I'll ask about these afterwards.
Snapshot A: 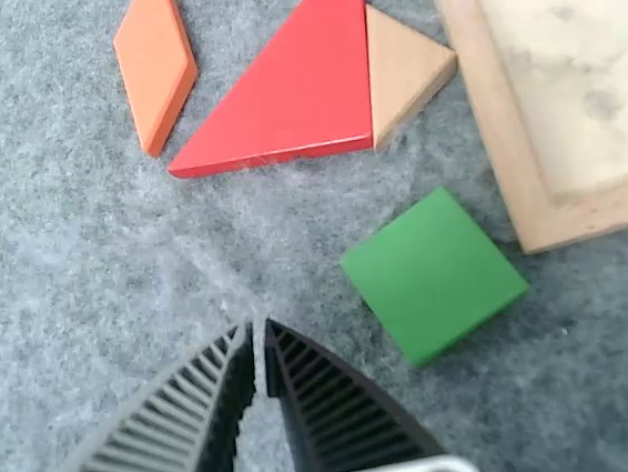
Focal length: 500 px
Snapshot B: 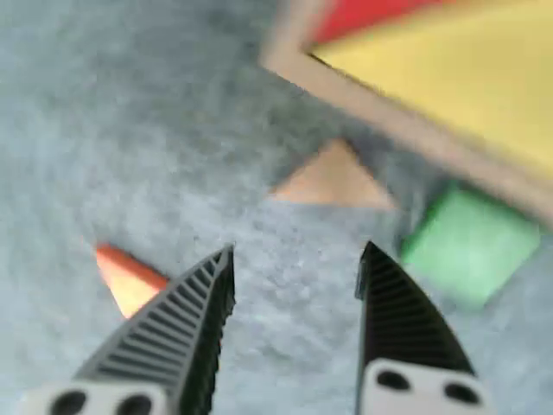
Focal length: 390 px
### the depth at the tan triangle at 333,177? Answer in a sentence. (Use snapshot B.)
The scene depth at the tan triangle at 333,177 is 14.6 centimeters.

